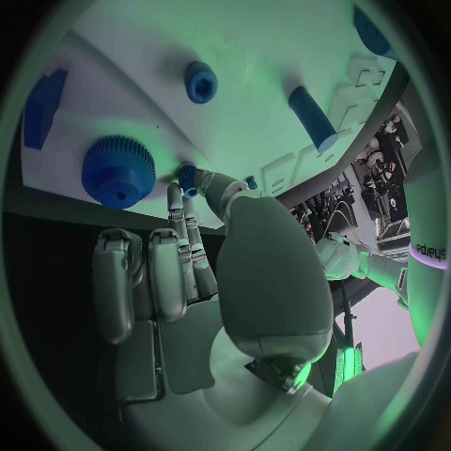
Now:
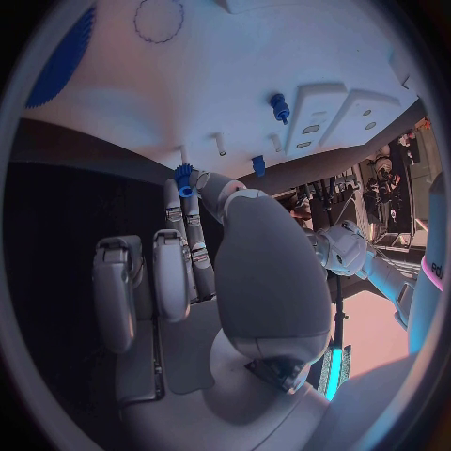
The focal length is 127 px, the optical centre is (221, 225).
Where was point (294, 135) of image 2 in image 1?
[267, 189]
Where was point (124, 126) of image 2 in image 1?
[160, 209]
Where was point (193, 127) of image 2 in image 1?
[200, 203]
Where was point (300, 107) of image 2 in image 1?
[264, 177]
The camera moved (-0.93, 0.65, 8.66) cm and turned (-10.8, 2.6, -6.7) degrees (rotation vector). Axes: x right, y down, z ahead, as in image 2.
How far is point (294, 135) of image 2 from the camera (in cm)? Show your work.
In image 1: (267, 189)
Lens distortion: too large to triangulate
Estimated depth ~ 13.7 cm
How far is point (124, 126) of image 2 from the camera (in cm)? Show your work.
In image 1: (160, 209)
Lens distortion: too large to triangulate
Estimated depth ~ 7.8 cm
